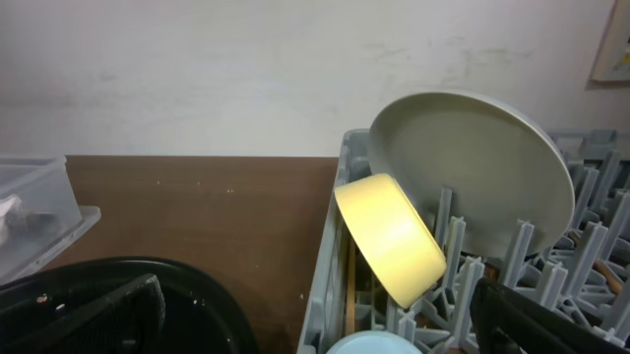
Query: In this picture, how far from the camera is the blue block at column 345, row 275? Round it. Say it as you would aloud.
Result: can't see any blue block
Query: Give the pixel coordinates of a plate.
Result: column 472, row 168
